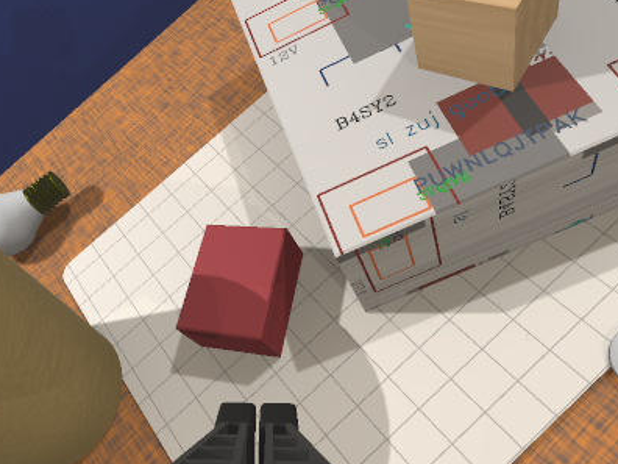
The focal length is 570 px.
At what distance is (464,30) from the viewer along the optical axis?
0.18 m

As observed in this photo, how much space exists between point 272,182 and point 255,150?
0.02 m

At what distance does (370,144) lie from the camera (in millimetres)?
204

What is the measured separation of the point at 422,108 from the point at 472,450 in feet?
0.39

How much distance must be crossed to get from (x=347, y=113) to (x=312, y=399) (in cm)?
10.9

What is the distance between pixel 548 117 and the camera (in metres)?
0.19

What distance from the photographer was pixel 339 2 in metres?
0.24

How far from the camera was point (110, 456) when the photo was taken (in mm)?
235

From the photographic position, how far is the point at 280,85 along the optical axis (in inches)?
9.04

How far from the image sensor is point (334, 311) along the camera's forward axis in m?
0.23

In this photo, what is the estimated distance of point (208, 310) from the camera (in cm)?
22.3

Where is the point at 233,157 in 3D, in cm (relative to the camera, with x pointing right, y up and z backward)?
(-3.9, 3.8, -29.0)

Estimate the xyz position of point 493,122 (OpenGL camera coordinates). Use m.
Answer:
(0.061, 0.036, -0.194)
